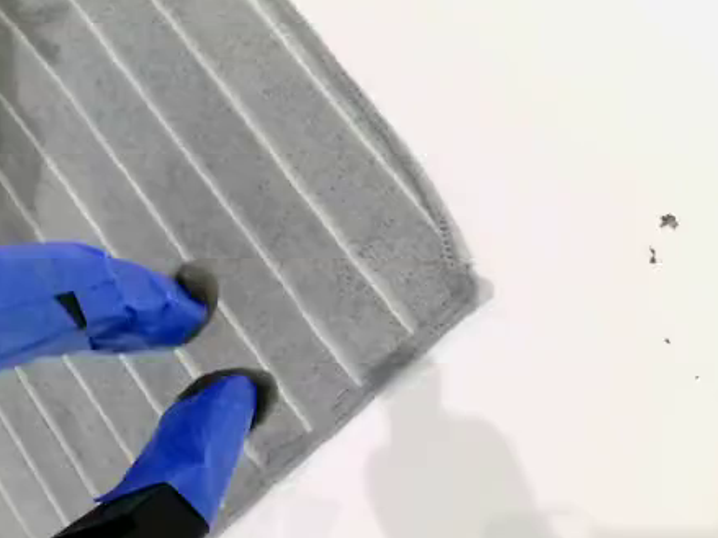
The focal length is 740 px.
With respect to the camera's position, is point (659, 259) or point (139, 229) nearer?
point (659, 259)

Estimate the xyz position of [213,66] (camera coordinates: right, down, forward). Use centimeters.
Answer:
(-4.7, -6.5, 23.7)

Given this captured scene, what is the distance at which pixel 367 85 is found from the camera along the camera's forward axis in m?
0.220

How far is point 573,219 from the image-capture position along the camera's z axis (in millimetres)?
193

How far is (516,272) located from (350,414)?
0.066m

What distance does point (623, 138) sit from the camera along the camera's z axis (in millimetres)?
187

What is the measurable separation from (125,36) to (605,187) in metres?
0.163

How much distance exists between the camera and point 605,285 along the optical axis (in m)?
0.190

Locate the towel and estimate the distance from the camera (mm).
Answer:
(100, 115), 256 mm

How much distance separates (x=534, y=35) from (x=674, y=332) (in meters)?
0.082

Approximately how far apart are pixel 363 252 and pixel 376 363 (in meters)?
0.033

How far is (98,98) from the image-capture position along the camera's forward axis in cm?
25.6

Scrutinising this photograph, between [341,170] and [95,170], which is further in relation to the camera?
[95,170]

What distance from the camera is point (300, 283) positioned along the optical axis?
227 mm

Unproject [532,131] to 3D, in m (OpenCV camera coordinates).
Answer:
(0.044, -0.035, 0.197)

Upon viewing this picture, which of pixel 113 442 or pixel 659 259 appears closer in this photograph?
pixel 659 259

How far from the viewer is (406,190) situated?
213 millimetres

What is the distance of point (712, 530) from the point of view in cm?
17.9
